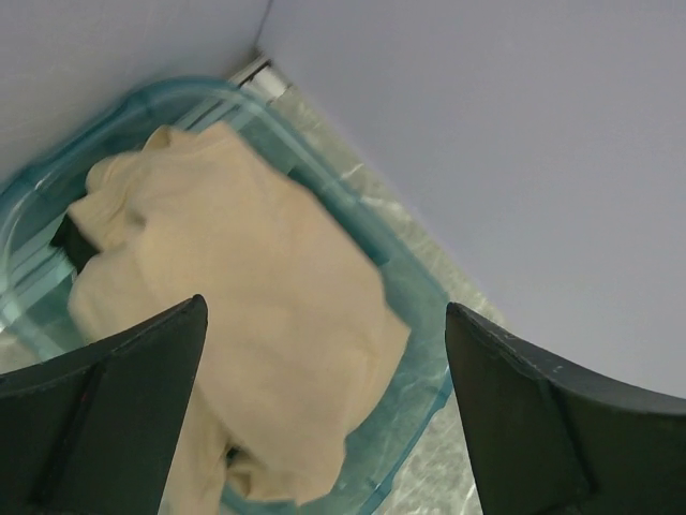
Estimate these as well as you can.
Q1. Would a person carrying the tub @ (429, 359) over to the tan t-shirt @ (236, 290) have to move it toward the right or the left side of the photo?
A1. left

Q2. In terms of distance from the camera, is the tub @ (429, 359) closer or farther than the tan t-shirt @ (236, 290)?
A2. farther

